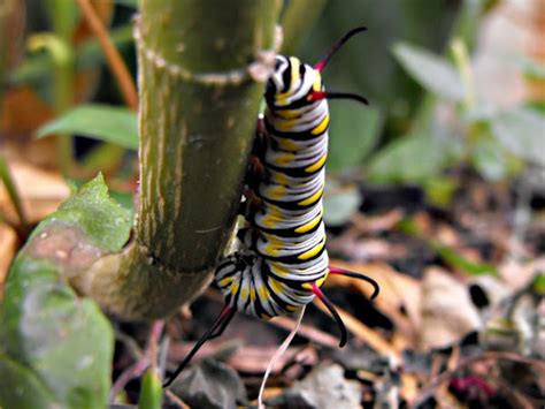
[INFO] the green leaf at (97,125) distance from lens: 20.4 centimetres.
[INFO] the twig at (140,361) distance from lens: 17.5 centimetres.
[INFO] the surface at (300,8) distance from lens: 23.4 centimetres.
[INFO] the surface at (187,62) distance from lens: 12.3 centimetres.
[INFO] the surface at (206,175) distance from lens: 13.2 centimetres.
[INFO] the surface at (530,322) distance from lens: 19.3 centimetres.
